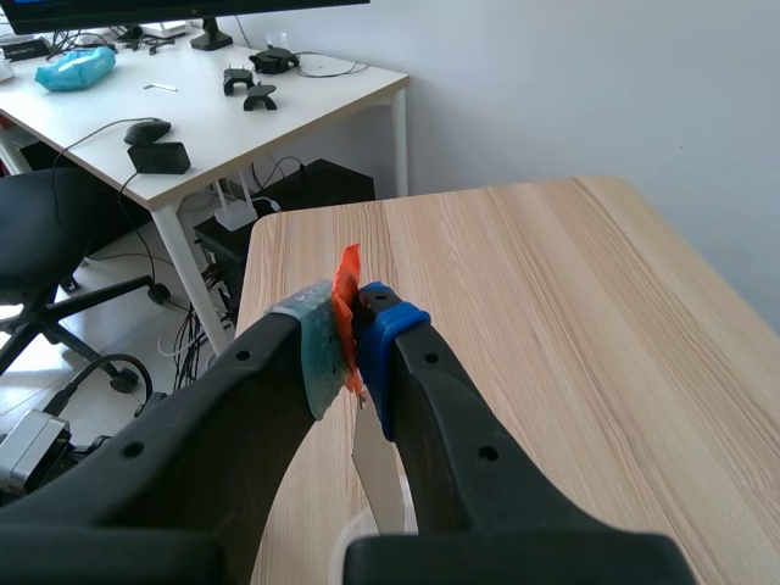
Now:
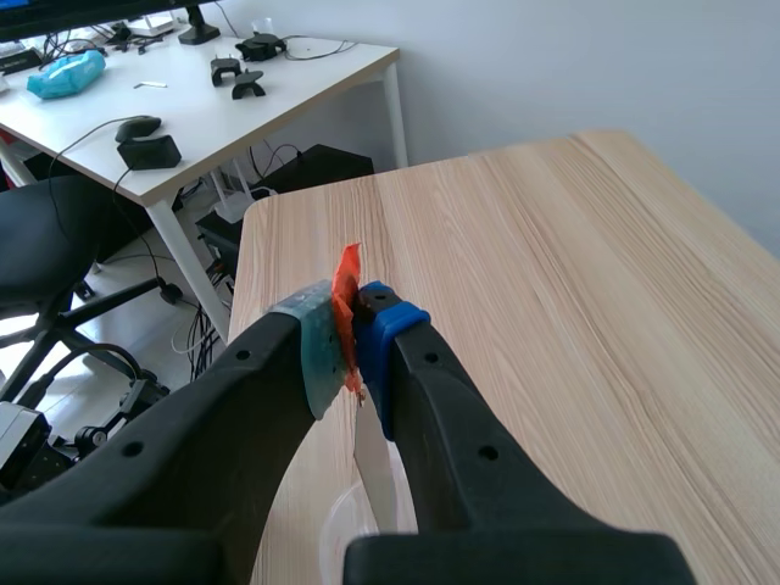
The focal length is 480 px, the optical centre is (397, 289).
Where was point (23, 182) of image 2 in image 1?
[18, 170]
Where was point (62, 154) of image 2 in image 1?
[69, 149]
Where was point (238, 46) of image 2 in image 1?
[251, 58]
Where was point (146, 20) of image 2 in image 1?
[161, 22]
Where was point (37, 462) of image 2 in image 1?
[55, 467]
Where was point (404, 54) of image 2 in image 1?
[413, 81]
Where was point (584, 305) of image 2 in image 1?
[579, 346]
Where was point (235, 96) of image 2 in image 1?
[246, 108]
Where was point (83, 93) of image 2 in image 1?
[91, 88]
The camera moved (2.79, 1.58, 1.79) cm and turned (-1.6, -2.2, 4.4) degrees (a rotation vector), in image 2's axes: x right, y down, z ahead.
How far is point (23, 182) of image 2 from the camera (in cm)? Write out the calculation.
Same point in image 1: (18, 170)
Lens distortion: too large to triangulate
Estimated depth ≈ 161.8 cm
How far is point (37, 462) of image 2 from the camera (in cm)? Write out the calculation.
Same point in image 1: (55, 467)
Lens distortion: too large to triangulate
Estimated depth ≈ 30.2 cm
